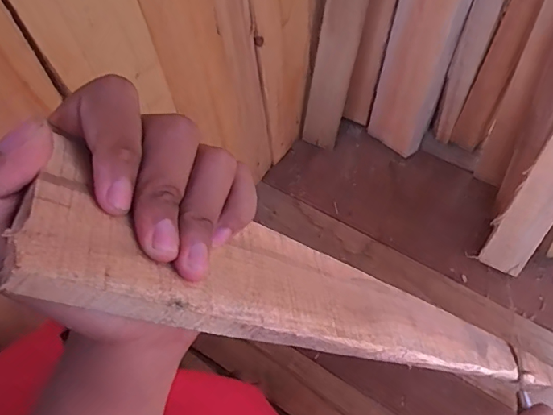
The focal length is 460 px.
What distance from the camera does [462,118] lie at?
72.2cm

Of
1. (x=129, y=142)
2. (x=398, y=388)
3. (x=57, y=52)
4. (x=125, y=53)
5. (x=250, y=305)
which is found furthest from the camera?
(x=398, y=388)

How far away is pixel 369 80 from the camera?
721 millimetres

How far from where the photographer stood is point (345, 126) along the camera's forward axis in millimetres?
808

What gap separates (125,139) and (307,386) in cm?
46.8

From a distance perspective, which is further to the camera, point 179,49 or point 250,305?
point 179,49

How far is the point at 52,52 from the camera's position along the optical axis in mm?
340

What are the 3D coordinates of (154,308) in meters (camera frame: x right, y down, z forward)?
(-0.045, 0.037, 0.171)

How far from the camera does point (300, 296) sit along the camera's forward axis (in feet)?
0.77

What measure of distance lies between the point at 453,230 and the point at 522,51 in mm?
259

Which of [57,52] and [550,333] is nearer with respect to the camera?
[57,52]

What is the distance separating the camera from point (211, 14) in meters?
0.48

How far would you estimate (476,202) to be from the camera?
0.70m

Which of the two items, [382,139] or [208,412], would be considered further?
[382,139]

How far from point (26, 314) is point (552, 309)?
622mm

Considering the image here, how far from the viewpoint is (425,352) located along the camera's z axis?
30.1 centimetres

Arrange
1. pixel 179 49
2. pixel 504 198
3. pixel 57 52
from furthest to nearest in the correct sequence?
pixel 504 198
pixel 179 49
pixel 57 52

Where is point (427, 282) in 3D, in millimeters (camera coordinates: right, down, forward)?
(212, 105, 642)

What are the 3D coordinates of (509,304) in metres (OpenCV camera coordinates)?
(0.315, 0.130, 0.610)

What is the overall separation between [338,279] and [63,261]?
16.1 cm

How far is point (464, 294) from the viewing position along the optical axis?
0.63 meters

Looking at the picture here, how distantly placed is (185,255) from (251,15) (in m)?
0.43

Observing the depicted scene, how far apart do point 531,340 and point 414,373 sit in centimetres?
16.5
